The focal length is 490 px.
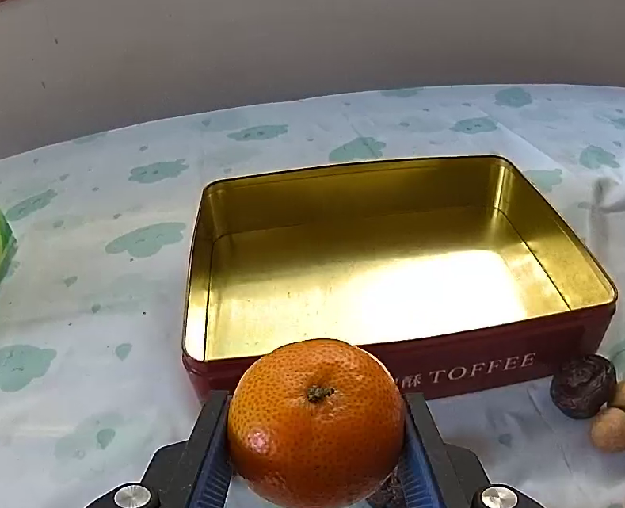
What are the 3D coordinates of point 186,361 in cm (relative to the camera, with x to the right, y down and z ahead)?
(-5.9, 5.0, 22.1)

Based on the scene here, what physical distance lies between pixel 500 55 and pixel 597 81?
0.22 metres

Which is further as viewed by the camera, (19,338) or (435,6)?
(435,6)

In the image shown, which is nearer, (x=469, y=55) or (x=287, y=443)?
(x=287, y=443)

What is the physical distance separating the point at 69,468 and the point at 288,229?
0.779ft

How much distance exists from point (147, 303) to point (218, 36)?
485 millimetres

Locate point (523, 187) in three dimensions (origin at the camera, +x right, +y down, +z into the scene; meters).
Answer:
(0.155, -0.050, 0.333)

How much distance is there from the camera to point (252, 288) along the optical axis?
32.9 centimetres

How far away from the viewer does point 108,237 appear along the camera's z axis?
395mm

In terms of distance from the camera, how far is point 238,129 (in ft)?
1.81

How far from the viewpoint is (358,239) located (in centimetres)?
36.6

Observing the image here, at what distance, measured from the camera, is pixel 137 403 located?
0.26 m

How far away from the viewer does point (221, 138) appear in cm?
53.4

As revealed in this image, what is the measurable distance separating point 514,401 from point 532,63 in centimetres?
68.7

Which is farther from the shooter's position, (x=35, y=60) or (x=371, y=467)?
(x=35, y=60)

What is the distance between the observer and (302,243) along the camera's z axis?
366 millimetres

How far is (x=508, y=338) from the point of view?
22.5 centimetres

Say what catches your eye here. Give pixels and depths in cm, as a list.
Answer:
- big orange (318, 425): 9.3 cm
- tin (391, 247): 35.6 cm
